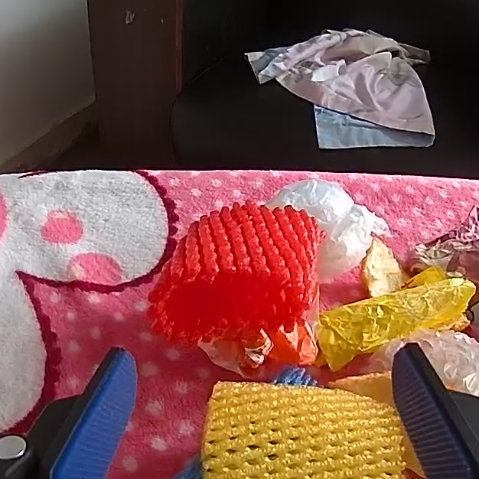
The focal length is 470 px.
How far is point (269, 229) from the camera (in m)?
0.20
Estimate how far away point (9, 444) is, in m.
0.07
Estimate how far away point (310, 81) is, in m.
0.75
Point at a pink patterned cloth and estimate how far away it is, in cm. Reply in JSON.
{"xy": [55, 295], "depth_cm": 25.6}
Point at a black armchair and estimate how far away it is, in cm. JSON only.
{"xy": [384, 20], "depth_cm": 98.0}
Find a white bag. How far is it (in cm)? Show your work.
Position in the image: (331, 211)
Edges: (301, 181), (360, 261)
Size in pixels = sqrt((360 - 301)^2 + (261 - 181)^2) = 99 px
Physical size ≈ 5.5 cm
Depth = focal length * physical size / size in pixels = 470 * 5.5 / 99 = 26.1 cm
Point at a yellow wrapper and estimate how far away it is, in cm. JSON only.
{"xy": [392, 319], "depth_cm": 23.1}
